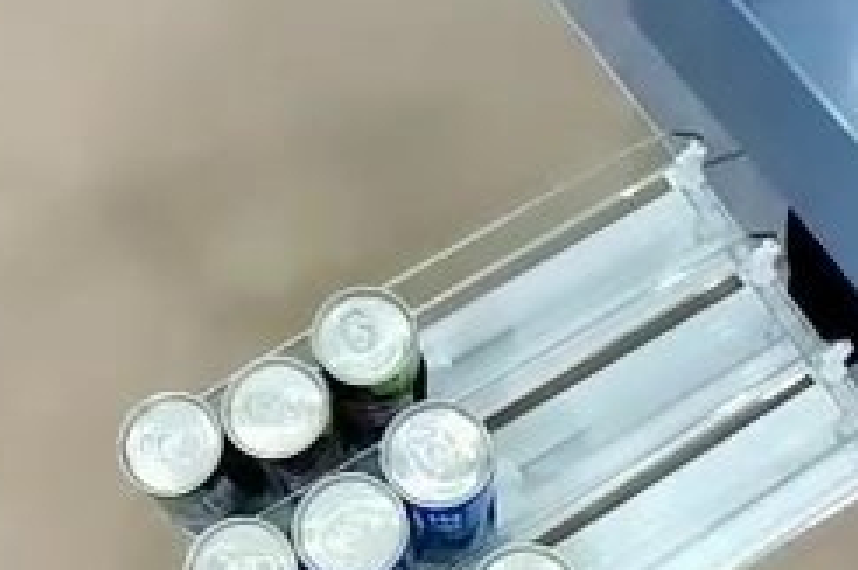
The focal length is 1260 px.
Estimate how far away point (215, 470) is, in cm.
58.1
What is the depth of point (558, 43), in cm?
81.8
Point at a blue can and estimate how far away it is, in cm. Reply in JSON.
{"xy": [436, 452], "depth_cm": 57.3}
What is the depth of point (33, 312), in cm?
73.9
